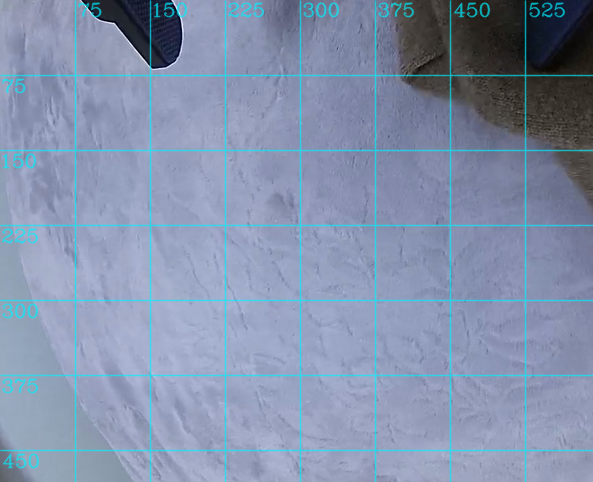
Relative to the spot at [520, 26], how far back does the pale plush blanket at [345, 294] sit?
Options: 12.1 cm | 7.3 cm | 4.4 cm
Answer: 7.3 cm
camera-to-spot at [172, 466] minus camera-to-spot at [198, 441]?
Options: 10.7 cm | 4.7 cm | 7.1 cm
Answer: 7.1 cm
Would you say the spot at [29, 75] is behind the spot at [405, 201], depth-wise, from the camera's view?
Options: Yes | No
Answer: Yes
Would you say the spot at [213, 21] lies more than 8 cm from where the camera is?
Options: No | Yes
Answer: Yes
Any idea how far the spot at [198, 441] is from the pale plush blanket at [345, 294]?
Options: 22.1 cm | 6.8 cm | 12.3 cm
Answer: 22.1 cm
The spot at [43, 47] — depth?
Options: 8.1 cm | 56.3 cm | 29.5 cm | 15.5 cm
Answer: 29.5 cm
